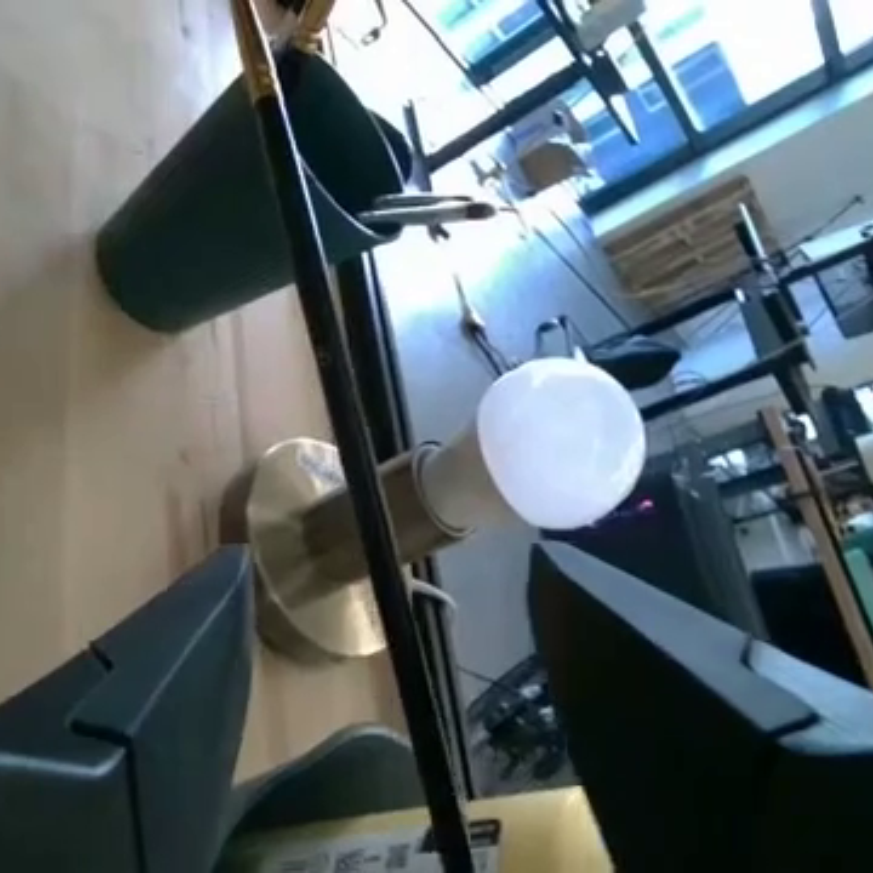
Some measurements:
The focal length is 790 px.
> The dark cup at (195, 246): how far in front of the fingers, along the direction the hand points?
Roughly 19.6 cm
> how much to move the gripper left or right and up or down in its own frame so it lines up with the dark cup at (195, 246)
Left by 6.1 cm / up by 2.0 cm
